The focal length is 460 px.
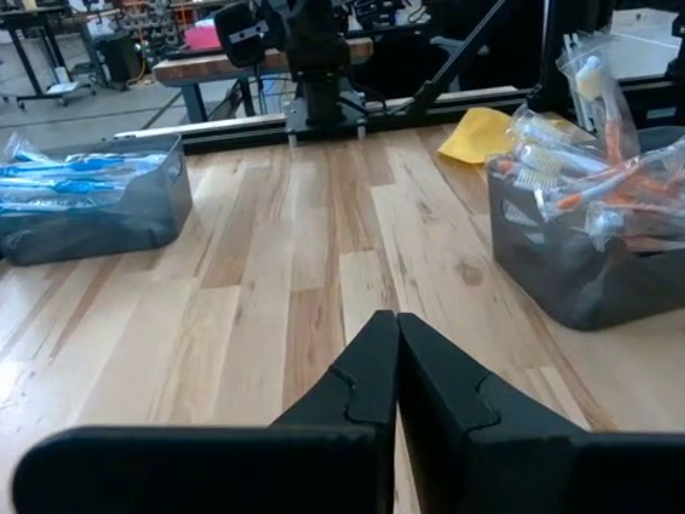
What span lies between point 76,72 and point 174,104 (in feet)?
5.337

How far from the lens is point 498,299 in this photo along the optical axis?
1.179 feet

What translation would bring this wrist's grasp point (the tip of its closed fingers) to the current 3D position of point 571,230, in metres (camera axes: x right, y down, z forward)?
(0.131, -0.037, 0.176)

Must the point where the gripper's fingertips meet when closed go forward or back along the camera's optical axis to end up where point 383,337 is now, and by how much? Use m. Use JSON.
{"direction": "back", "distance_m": 0.019}

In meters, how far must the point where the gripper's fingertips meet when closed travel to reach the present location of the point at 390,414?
0.046

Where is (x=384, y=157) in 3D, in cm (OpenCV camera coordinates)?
(6.0, -13.9, 64.6)

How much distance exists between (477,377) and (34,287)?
1.627ft

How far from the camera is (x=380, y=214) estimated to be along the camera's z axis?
502 mm

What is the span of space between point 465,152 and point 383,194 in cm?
13.6

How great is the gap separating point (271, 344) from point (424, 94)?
52.5 cm

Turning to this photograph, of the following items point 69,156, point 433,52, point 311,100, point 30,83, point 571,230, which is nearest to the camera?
point 571,230

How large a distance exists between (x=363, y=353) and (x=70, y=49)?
654.0 cm

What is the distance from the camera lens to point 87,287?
1.449 feet

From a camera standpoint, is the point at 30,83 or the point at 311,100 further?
the point at 30,83

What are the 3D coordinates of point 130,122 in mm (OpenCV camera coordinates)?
(-1914, -1222, 4227)

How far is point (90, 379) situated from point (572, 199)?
14.15 inches

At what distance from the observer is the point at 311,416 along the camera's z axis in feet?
0.203

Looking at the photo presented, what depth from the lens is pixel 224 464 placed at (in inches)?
1.38

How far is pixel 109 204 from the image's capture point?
0.465m

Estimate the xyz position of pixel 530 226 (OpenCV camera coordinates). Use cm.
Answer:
(13.4, -2.2, 32.4)

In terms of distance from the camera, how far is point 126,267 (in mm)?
465

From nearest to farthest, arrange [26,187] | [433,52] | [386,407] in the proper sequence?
[386,407] → [26,187] → [433,52]

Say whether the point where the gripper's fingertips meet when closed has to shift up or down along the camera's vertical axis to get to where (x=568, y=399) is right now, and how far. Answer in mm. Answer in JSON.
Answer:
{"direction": "down", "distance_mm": 66}

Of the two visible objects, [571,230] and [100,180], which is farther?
[100,180]

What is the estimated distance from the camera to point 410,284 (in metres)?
0.389

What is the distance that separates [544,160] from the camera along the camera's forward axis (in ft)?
1.161

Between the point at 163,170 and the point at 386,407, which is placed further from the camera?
the point at 163,170
